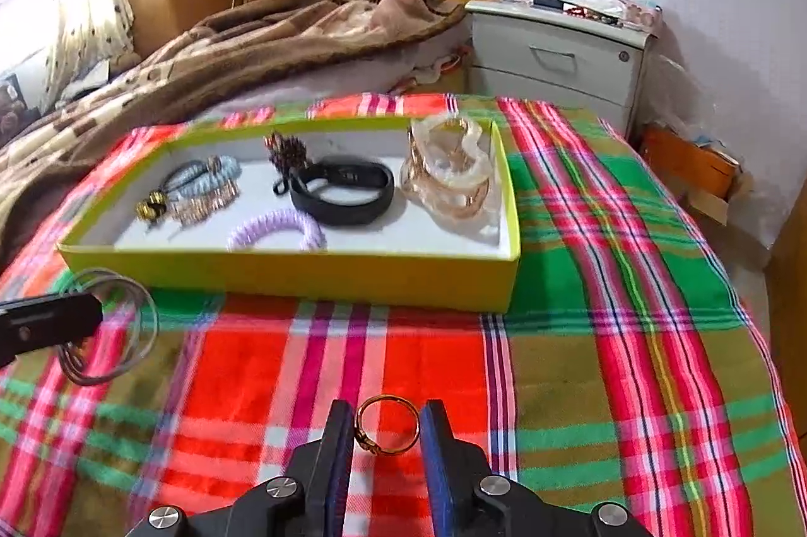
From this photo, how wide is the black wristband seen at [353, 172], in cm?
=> 6.1 cm or so.
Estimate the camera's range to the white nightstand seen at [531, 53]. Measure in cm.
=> Looks like 65.3 cm.
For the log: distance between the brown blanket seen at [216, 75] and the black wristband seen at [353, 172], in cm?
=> Close to 48.8 cm.
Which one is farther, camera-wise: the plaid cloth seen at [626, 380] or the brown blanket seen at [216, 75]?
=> The brown blanket, I'd say.
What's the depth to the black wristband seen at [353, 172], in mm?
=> Depth: 234 mm.
